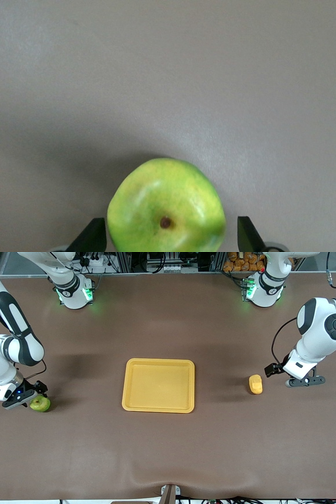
Seen from the wrist camera, the apple at (x=166, y=217) sits off the gripper axis vertically, at 2.2 centimeters up.
The distance from the camera to the apple at (x=166, y=217) is 12.2 centimeters.
